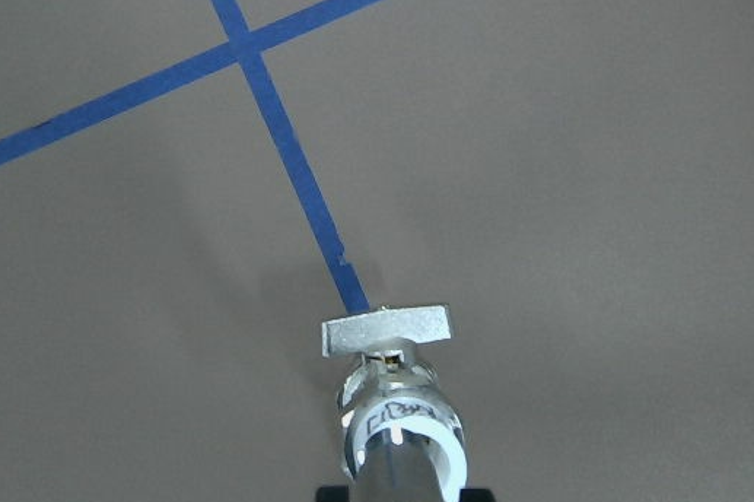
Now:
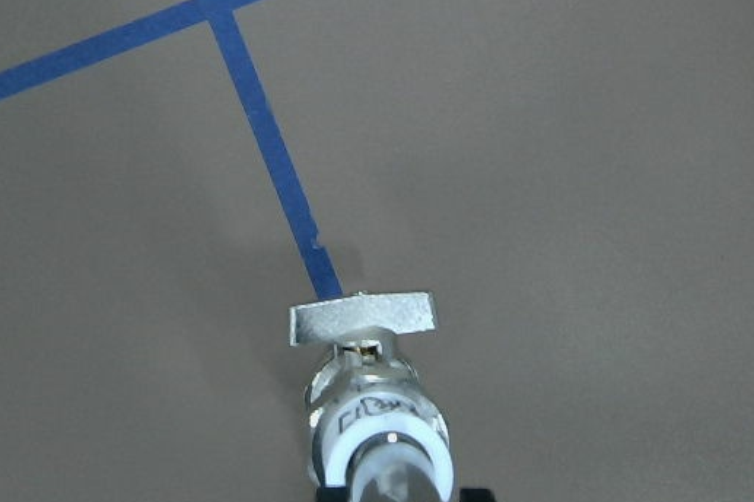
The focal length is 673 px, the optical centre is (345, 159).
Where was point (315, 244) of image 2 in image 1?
[342, 260]
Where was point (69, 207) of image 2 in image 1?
[121, 235]
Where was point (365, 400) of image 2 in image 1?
[389, 405]
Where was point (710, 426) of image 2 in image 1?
[708, 415]
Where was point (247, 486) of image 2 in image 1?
[289, 480]
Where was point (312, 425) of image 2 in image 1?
[344, 426]
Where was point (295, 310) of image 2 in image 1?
[326, 324]
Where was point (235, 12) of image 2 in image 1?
[263, 54]
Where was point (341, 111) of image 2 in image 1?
[362, 140]
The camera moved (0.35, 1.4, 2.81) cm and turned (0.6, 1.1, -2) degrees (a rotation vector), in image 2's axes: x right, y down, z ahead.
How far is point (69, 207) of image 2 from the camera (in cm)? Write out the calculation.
In image 1: (121, 235)
Lens distortion: small
With the camera's turn undone = (121, 235) rotated by (-0.6, -1.1, 2) degrees = (104, 235)
Disparity in x = 104 − 69 = 35 px
Pixels from centre = 104 − 345 = -241 px
Depth = (focal length × move right − pixels from centre × move ahead) / disparity = (673 × 0.35 − (-241) × 2.81) / 35 = (235.55 − (-677.21)) / 35 = 912.76 / 35 = 26.1 cm
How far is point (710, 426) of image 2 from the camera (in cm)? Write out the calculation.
In image 1: (708, 415)
Lens distortion: small
With the camera's turn undone = (708, 415) rotated by (-0.6, -1.1, 2) degrees = (684, 433)
Disparity in x = 684 − 710 = -26 px
Pixels from centre = 684 − 345 = 339 px
Depth = (focal length × move right − pixels from centre × move ahead) / disparity = (673 × 0.35 − 339 × 2.81) / (-26) = (235.55 − 952.59) / (-26) = -717.04 / (-26) = 27.6 cm
